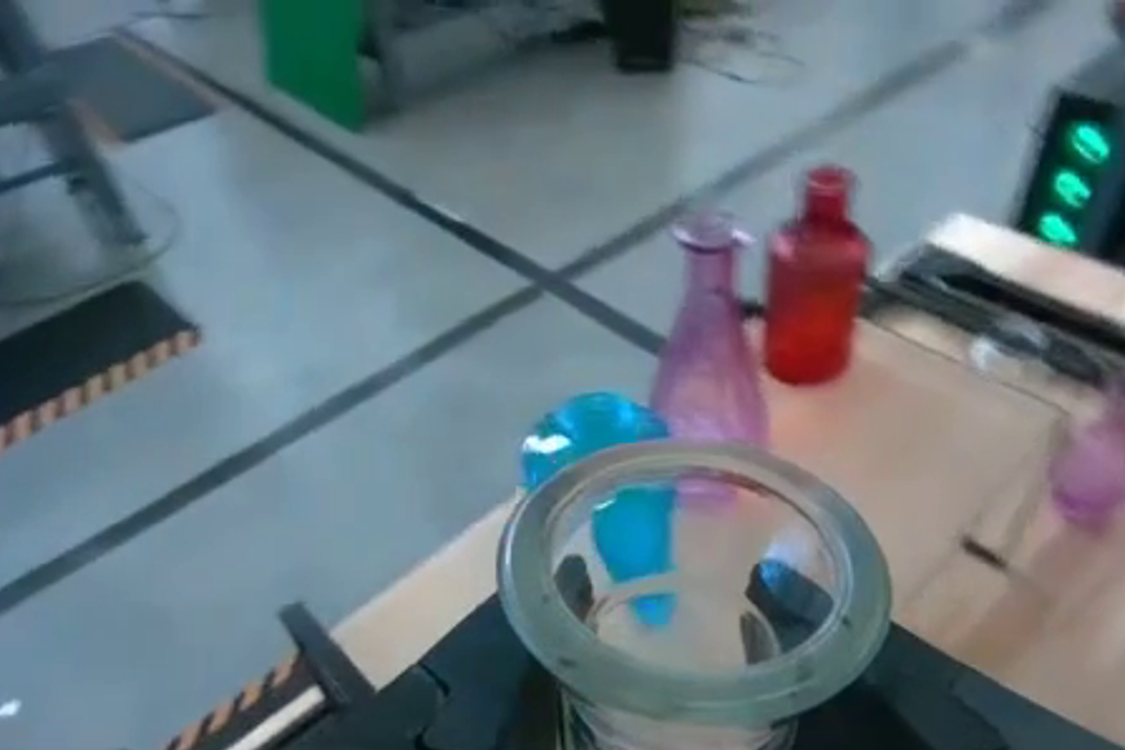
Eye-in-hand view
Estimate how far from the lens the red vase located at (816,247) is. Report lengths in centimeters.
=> 45.8 centimeters
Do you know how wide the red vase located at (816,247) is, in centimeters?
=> 5.4 centimeters
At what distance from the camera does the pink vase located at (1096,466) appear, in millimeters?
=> 581 millimeters
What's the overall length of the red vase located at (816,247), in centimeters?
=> 13.0 centimeters
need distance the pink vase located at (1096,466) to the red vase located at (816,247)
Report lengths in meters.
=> 0.292 meters
